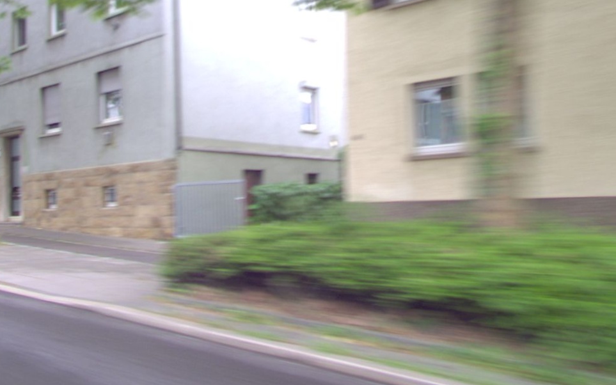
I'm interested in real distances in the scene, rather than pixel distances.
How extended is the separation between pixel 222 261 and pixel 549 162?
21.6ft

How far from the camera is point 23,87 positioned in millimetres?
21580

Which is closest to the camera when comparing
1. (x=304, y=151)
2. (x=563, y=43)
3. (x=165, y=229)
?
(x=563, y=43)

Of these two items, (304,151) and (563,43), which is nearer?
(563,43)

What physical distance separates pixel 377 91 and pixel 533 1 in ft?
22.9

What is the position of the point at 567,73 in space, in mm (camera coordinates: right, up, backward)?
(4207, 1889, -10595)

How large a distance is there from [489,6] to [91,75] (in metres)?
15.6

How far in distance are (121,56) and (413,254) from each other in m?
14.7

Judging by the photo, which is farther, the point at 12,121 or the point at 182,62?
the point at 12,121

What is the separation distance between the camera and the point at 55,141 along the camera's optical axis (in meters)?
20.2

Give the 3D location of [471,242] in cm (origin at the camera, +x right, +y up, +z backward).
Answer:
(139, -41, -558)

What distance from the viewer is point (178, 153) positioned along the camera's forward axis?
16991 millimetres

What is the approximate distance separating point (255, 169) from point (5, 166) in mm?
9922

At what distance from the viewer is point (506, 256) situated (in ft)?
16.5

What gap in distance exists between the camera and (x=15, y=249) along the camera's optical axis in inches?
560

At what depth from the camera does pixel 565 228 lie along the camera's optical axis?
5718 millimetres

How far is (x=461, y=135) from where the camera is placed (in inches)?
466

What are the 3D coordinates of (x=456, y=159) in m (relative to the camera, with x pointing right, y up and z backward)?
(2.68, 0.59, -11.78)

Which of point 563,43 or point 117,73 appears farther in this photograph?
point 117,73

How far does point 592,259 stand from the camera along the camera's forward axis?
15.9ft

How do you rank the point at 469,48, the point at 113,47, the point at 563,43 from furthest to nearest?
the point at 113,47, the point at 469,48, the point at 563,43

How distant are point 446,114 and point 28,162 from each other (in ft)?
50.3

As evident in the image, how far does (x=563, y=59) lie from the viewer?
418 inches
